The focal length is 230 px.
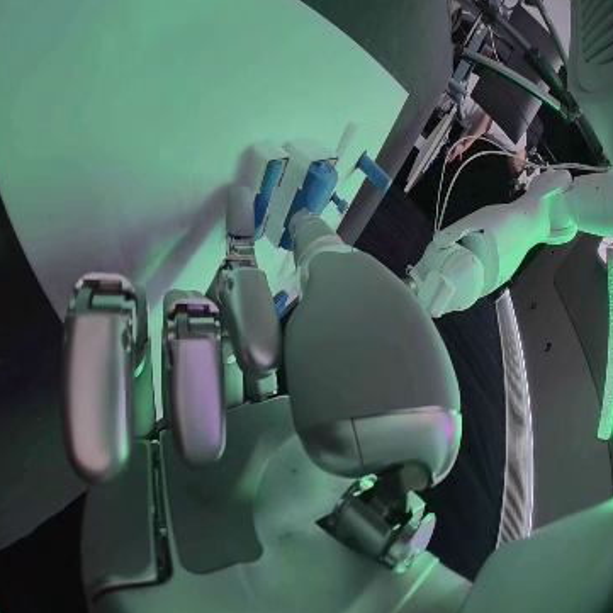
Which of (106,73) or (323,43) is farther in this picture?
(323,43)

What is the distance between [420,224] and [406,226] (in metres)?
0.272

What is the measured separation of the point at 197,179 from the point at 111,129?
1.88 inches

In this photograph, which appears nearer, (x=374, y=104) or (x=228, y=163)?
(x=228, y=163)

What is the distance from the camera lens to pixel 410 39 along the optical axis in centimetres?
15.9

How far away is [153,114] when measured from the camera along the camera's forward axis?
5.6 cm

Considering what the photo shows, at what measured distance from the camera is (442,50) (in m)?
0.251

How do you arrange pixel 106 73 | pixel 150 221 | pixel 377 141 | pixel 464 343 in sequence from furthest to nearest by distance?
1. pixel 464 343
2. pixel 377 141
3. pixel 150 221
4. pixel 106 73

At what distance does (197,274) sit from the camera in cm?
14.3

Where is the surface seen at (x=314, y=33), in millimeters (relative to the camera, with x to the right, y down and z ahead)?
(9, -111, 83)

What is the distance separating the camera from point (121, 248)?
79 millimetres

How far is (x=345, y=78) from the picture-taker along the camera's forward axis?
12.8cm

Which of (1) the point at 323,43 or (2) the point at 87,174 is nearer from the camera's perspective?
(2) the point at 87,174

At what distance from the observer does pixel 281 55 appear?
8.0cm

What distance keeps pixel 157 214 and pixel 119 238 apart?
0.019 m

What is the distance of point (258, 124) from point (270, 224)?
0.206ft

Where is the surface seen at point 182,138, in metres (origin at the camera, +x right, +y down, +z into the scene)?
(-0.049, -0.053, 0.072)

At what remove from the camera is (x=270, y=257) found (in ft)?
0.769

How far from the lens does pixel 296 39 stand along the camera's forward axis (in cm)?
7.9

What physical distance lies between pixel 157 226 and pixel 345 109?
0.157 metres

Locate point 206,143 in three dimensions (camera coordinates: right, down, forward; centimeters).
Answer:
(-4.3, -5.7, 8.3)

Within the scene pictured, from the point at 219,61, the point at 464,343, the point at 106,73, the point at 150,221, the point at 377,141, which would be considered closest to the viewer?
the point at 106,73

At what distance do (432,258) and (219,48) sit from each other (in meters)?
0.384
